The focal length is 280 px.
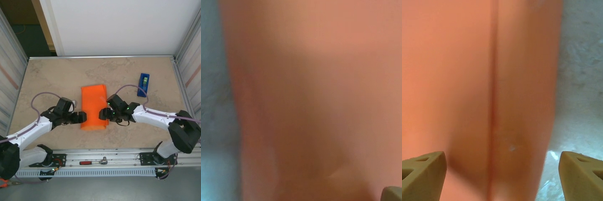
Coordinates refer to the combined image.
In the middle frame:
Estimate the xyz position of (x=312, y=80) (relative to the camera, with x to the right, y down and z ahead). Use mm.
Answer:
(4, -7, 103)

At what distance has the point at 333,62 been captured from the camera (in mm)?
106

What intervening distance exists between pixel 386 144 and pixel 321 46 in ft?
0.149

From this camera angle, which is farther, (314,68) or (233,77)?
(233,77)

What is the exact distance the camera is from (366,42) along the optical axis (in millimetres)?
114

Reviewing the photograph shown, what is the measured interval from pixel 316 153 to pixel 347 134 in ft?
0.046

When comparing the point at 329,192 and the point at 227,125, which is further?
the point at 227,125

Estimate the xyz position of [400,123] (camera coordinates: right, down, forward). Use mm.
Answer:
(39, 9, 118)

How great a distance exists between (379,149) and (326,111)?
2.7 cm

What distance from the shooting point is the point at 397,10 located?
12.1 cm

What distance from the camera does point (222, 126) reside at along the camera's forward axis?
145 mm

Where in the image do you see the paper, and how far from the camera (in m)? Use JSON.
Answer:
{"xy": [356, 73], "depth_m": 0.110}

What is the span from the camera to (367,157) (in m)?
0.110

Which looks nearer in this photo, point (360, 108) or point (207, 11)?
point (360, 108)

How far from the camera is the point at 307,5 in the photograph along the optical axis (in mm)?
104

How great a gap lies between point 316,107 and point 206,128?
67 millimetres

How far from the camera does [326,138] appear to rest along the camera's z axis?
0.103 m

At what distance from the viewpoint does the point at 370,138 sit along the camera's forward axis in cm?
11.1
